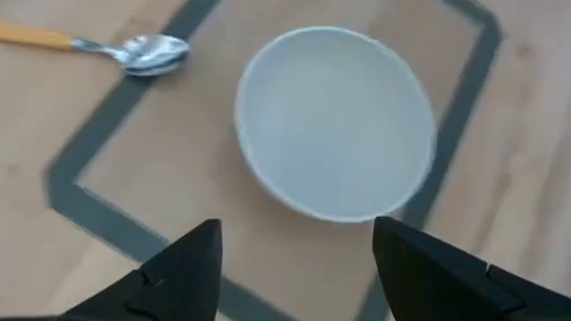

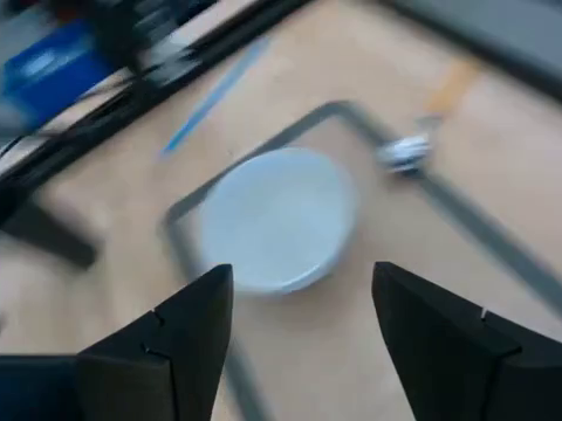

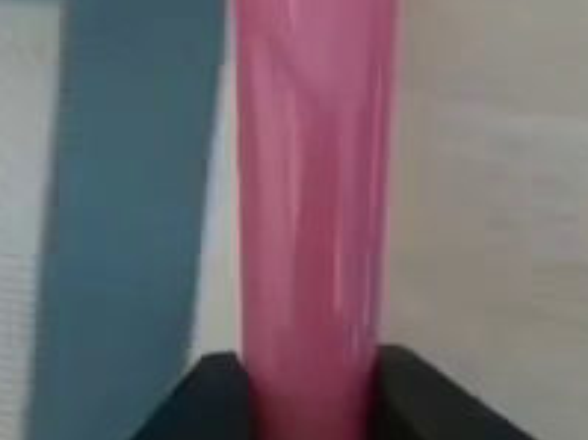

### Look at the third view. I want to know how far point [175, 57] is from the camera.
approx. 14.7 cm

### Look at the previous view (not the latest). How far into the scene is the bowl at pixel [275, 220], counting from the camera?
approx. 42.6 cm

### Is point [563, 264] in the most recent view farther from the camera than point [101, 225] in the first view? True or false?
false

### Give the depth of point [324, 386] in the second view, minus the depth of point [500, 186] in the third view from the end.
-6.0 cm

